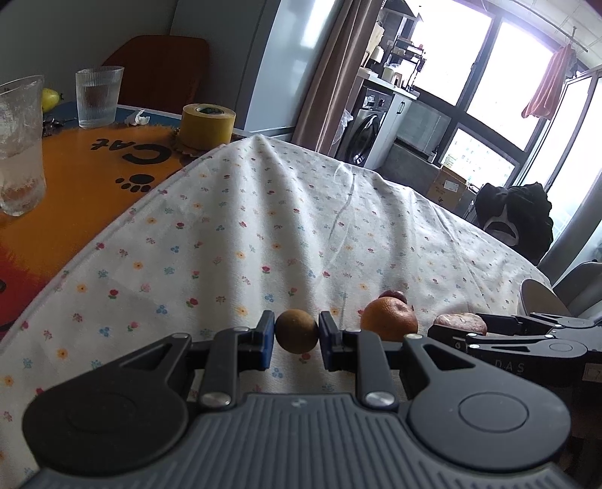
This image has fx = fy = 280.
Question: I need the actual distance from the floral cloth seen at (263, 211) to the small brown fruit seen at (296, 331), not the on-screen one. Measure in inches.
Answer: Estimated: 7 inches.

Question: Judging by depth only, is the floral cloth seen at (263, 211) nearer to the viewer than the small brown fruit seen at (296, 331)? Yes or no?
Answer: no

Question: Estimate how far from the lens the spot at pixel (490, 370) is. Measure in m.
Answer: Around 0.06 meters.

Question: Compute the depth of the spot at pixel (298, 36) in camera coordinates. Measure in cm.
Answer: I'd say 75 centimeters.

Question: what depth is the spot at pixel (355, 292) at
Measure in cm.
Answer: Roughly 24 centimeters from the viewpoint.

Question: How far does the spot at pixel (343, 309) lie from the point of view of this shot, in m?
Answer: That's 0.22 meters.

